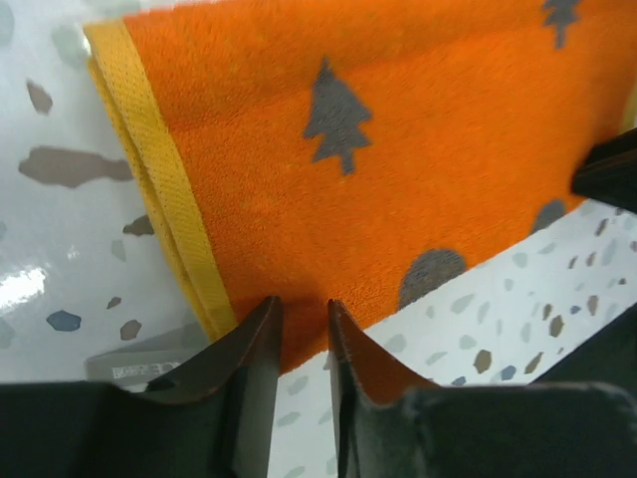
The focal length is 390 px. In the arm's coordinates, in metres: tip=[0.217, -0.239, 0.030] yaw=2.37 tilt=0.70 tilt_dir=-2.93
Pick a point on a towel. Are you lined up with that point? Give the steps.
Towel: pixel (350, 151)
Spot straight below the gripper: (299, 302)
Offset right in the picture ~ 0.021 m
Offset up in the picture ~ 0.056 m
Picture right, in the arm's axes = (cos(yaw), sin(yaw)) = (cos(2.37), sin(2.37)) = (-0.717, 0.697)
Picture up, in the arm's axes = (-sin(yaw), cos(yaw)) = (-0.697, -0.717)
Move = offset right * picture right + offset up * picture up = 0.021 * (-0.717, 0.697) + 0.056 * (-0.697, -0.717) = (-0.054, -0.026) m
New position = tip + move = (0.217, -0.239) + (-0.054, -0.026) = (0.163, -0.265) m
Length of the move = sqrt((-0.054)**2 + (-0.026)**2) = 0.060 m
Lined up (within 0.02 m)? 0.060 >= 0.02, so no
